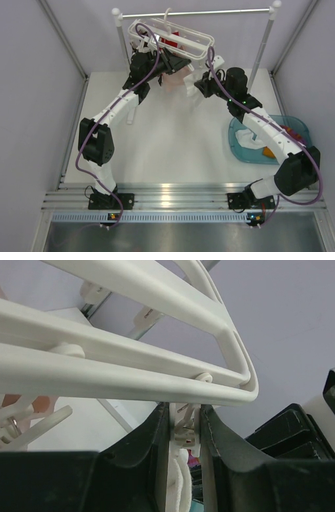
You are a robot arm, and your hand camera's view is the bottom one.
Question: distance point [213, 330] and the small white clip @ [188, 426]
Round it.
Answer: around 7 centimeters

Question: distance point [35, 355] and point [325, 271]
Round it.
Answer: around 70 centimeters

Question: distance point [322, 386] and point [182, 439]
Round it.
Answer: around 65 centimeters

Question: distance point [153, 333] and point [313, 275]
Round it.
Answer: around 44 centimeters

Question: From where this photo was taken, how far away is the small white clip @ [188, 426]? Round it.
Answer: around 14 centimeters

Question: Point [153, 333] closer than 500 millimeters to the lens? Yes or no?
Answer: no

